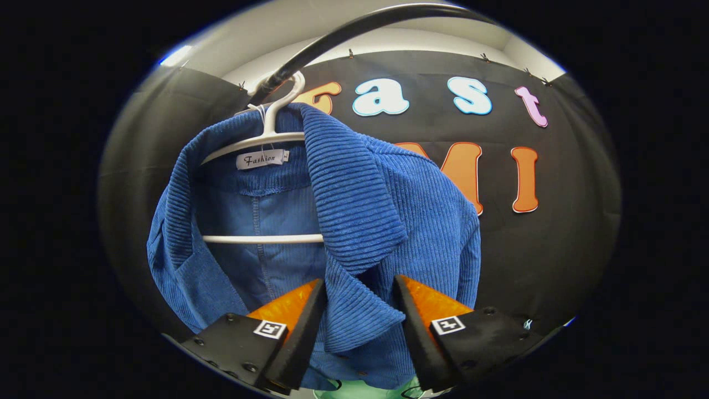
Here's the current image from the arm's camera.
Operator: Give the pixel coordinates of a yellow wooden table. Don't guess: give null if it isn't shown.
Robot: null
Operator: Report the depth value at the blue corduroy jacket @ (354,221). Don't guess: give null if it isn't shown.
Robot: Roughly 0.104m.
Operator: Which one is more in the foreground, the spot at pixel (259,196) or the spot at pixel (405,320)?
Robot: The spot at pixel (405,320), by the look of it.
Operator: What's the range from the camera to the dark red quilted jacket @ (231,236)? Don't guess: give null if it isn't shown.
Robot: null
